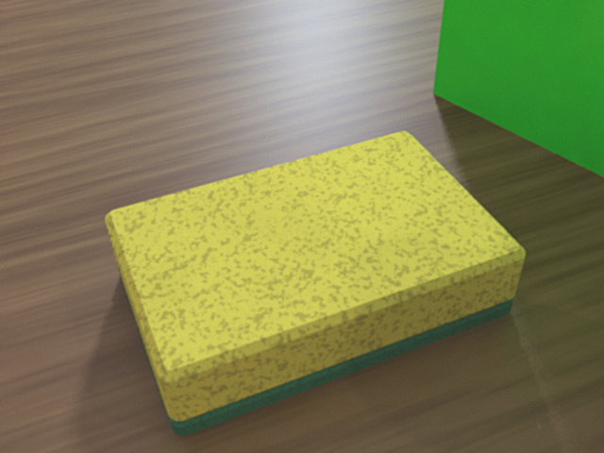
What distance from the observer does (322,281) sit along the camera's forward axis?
0.622 ft

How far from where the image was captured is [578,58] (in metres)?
0.25

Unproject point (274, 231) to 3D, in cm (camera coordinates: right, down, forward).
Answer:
(-0.8, 0.2, 20.5)

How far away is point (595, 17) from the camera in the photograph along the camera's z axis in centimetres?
23.8

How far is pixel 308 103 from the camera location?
30.7cm

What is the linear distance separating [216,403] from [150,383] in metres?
0.03

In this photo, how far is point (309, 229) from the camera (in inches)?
8.09

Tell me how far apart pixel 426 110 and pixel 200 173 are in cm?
10.1

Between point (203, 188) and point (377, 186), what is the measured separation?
55 mm

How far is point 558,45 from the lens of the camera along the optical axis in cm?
25.3

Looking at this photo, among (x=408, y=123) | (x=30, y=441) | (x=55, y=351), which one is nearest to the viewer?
(x=30, y=441)

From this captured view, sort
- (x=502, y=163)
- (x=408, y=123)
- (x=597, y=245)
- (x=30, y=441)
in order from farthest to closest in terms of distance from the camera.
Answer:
(x=408, y=123) → (x=502, y=163) → (x=597, y=245) → (x=30, y=441)

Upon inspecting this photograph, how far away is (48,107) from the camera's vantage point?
12.18 inches

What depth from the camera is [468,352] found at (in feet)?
0.67

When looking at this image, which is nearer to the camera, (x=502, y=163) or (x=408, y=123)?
(x=502, y=163)

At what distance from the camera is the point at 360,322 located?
185mm

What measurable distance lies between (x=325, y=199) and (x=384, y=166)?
0.084ft

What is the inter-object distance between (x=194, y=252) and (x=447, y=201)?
0.08 metres

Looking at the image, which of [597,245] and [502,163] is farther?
[502,163]

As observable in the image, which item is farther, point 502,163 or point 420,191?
point 502,163

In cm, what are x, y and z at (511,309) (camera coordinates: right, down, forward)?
(6.4, 2.5, 21.6)

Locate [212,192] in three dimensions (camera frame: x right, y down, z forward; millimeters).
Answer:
(-28, -10, 219)

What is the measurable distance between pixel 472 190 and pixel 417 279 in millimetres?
82
